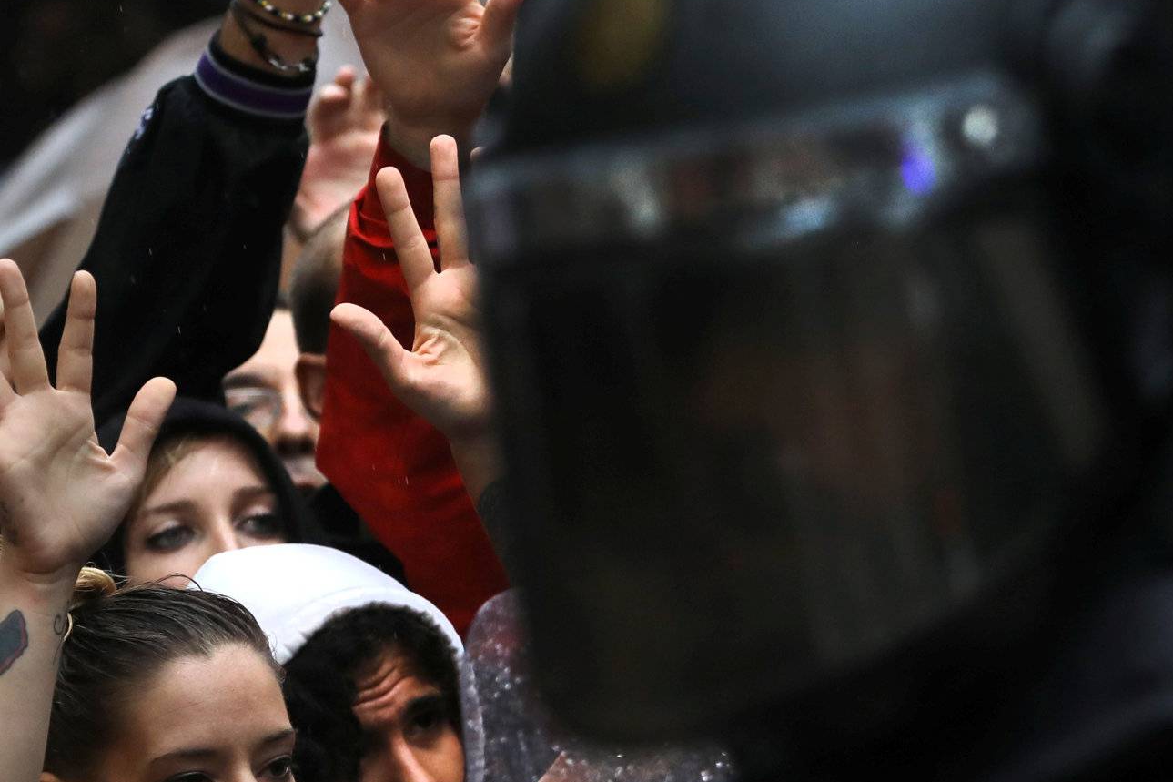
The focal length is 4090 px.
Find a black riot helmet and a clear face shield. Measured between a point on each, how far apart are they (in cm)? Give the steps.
Black riot helmet: pixel (826, 269), depth ≈ 148.3 cm
Clear face shield: pixel (775, 399), depth ≈ 149.2 cm
Difference across the image ≈ 5.0 cm
Depth difference = 149.2 - 148.3 = 0.9 cm
Distance = √(difference across the image² + depth difference²) = √(5.0² + 0.9²) = 5.1 cm
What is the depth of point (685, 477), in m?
1.504
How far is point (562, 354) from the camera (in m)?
1.522
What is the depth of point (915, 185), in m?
1.474
